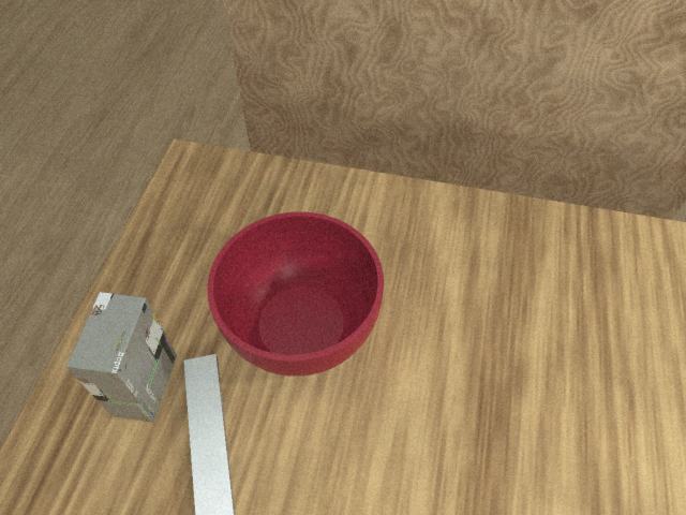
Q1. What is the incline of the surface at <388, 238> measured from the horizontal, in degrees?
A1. 0°

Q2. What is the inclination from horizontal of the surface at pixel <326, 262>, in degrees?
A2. 61°

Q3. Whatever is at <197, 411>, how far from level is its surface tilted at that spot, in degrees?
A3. 0°

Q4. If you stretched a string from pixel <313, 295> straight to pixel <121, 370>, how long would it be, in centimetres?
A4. 18.1 centimetres

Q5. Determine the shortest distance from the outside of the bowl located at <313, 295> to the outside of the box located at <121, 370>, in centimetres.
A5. 3.9 centimetres

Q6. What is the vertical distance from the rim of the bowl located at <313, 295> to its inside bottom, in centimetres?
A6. 6.7 centimetres

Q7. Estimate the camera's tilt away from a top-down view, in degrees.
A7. 35°

